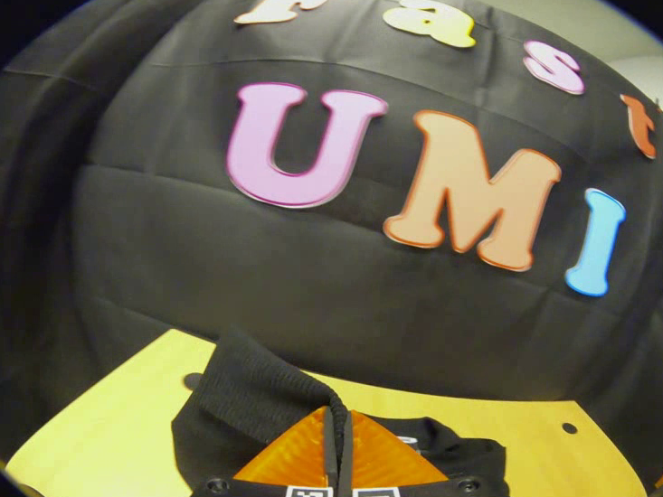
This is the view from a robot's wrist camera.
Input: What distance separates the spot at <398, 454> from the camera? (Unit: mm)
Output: 76 millimeters.
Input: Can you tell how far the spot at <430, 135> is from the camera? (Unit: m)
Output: 0.475 meters.
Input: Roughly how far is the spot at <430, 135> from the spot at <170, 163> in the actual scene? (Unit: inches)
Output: 21.0 inches.
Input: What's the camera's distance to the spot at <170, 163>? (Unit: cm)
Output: 52.9 centimeters.
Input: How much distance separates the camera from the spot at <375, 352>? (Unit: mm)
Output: 518 millimeters.
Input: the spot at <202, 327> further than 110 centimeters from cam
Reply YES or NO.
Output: NO.
